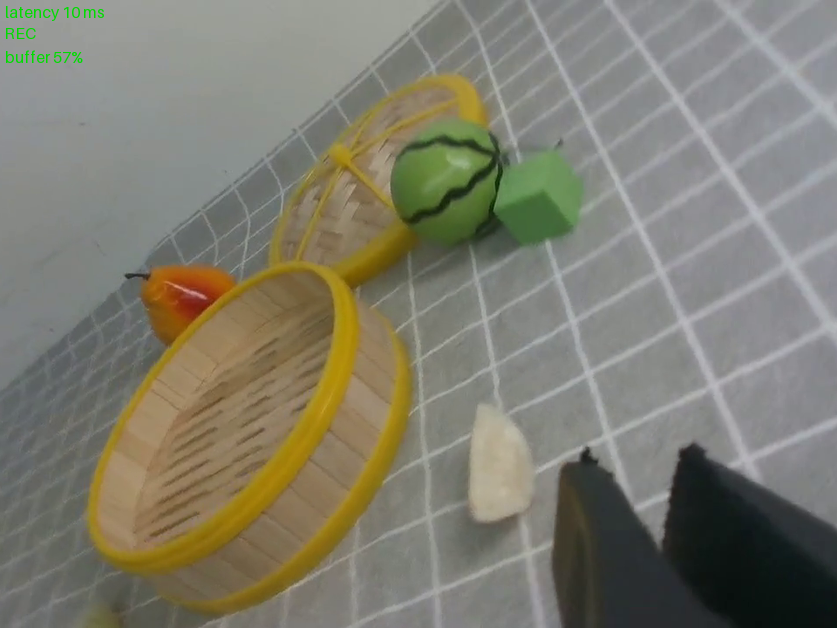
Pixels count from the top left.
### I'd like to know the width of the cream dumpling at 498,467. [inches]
1.3

